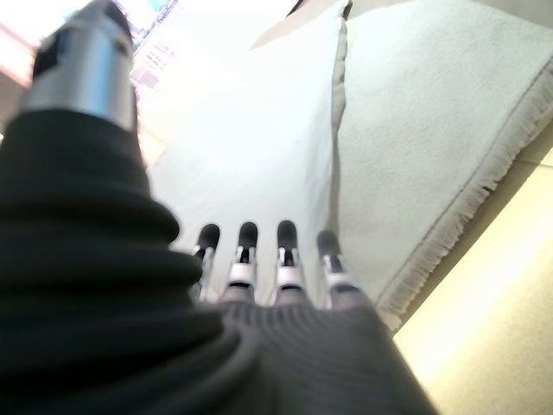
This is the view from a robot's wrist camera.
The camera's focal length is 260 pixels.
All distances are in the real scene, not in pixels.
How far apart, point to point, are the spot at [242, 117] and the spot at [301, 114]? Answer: roughly 21.0 cm
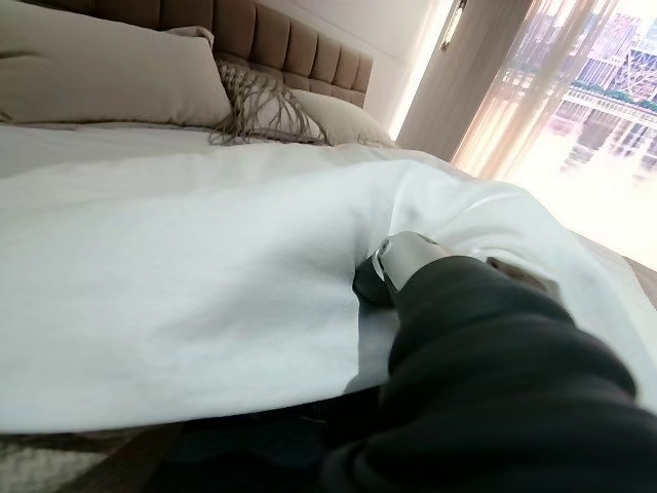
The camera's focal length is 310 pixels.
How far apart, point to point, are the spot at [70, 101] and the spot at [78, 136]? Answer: roughly 11.1 cm
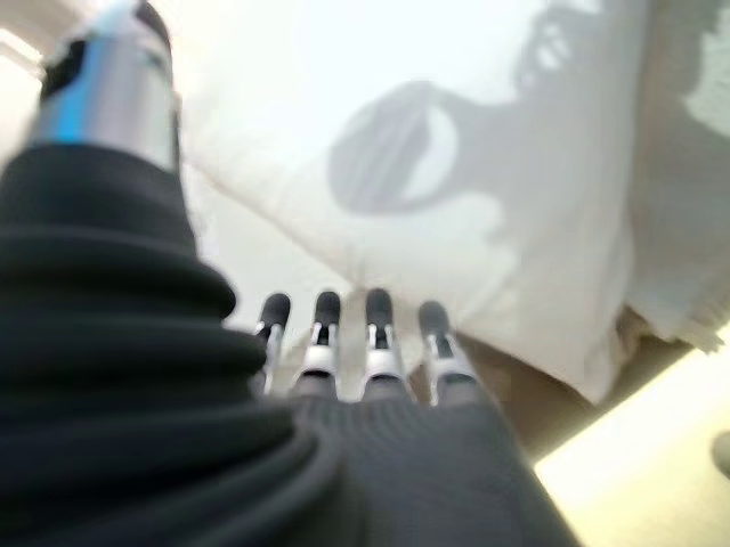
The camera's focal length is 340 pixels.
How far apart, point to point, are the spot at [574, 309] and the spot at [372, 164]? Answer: roughly 19.5 cm
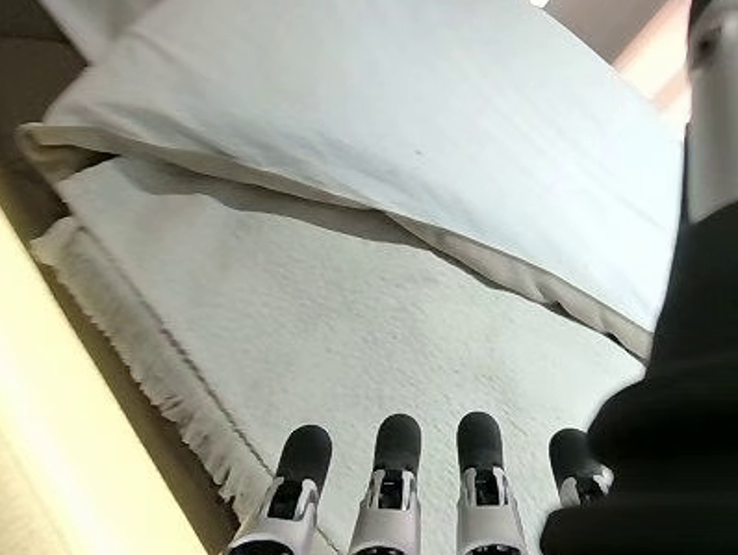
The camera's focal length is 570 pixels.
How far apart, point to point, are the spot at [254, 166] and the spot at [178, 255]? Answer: roughly 10.7 cm
